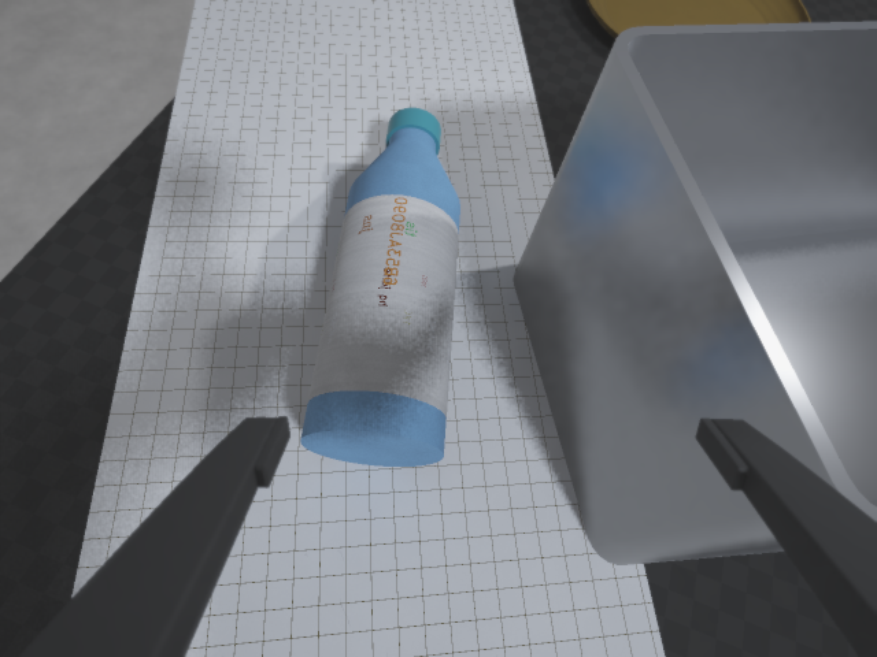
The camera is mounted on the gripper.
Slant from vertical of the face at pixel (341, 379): 61 degrees
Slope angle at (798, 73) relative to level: 90 degrees
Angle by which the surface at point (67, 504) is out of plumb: 90 degrees
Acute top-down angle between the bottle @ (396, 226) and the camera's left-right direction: 86 degrees
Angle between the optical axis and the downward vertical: 27 degrees
